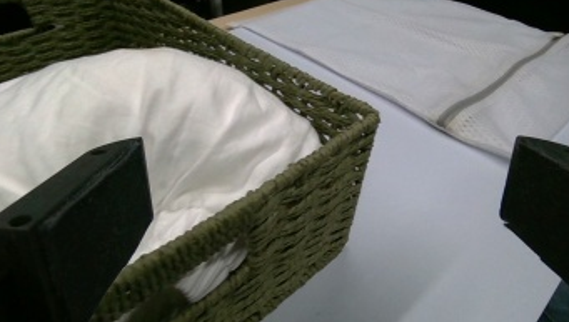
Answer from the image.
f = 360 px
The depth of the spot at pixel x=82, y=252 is 6.7 centimetres.
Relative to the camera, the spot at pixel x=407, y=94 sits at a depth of 41.5 centimetres.
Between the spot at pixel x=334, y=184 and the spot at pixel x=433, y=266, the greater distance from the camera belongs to the spot at pixel x=433, y=266.
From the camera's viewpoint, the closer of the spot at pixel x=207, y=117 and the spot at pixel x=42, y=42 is the spot at pixel x=207, y=117.
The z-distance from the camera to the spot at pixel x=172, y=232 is 17.5 centimetres.
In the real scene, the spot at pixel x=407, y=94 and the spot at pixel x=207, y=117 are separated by 29.7 centimetres, point to point.
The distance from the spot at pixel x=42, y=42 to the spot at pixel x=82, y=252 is 42.3 centimetres.
